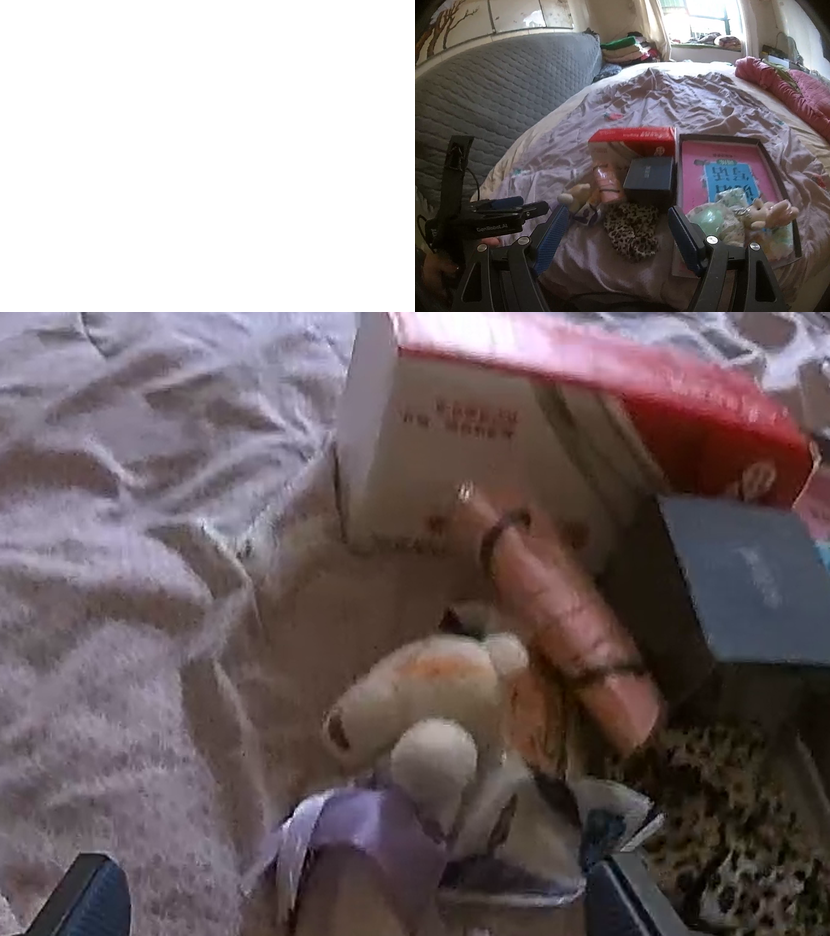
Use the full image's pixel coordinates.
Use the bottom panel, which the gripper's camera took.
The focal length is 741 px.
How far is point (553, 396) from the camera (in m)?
0.23
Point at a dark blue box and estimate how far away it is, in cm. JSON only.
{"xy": [754, 582], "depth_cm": 22.6}
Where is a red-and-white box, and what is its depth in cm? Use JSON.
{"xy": [489, 402], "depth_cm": 22.7}
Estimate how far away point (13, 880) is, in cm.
17.0
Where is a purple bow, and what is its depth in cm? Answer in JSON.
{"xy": [382, 833], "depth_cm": 15.6}
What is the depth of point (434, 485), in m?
0.25
